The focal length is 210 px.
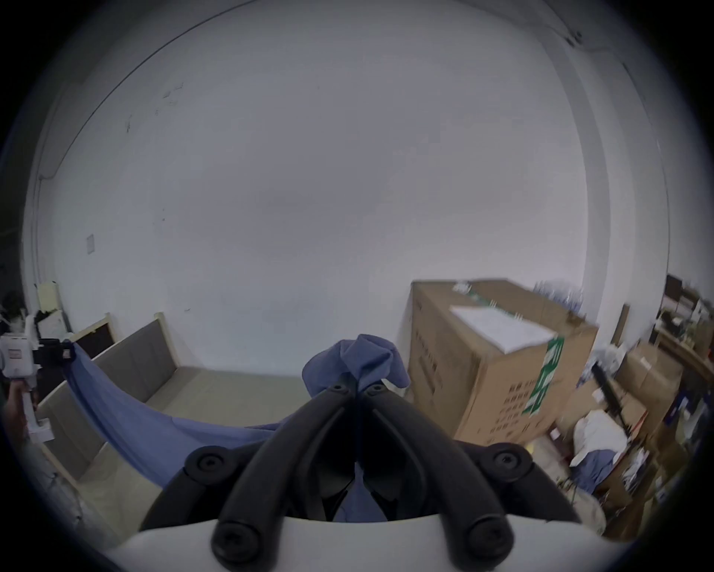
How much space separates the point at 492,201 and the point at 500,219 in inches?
4.17

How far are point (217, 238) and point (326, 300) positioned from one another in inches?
24.86

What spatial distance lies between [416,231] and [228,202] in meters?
0.892

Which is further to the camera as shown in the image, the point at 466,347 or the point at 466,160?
the point at 466,160

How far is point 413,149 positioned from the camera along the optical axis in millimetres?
799

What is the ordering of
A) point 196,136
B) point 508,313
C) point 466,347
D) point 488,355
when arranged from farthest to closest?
point 196,136 > point 508,313 > point 466,347 > point 488,355

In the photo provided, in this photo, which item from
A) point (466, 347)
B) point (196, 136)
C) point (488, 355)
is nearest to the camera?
point (488, 355)

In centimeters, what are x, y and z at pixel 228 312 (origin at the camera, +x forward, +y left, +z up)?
(98.6, 67.6, -14.0)

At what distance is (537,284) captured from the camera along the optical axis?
0.994 metres

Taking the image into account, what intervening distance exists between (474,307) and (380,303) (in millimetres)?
451

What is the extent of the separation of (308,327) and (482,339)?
2.592ft

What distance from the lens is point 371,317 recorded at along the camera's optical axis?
1008 millimetres

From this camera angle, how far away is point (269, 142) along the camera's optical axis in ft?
2.538

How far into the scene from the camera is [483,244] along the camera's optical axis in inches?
36.32

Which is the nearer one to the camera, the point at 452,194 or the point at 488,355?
the point at 488,355

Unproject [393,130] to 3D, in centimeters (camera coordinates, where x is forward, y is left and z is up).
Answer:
(77.4, -16.4, 69.6)

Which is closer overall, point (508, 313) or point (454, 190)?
point (508, 313)

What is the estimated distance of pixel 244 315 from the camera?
99.3 centimetres

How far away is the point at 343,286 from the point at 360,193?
421 millimetres

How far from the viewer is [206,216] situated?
85.0 centimetres

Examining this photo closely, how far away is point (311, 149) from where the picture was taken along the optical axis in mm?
793

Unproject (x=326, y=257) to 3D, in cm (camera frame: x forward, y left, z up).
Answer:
(92.7, 13.4, 12.9)

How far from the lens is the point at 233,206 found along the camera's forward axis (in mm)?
847
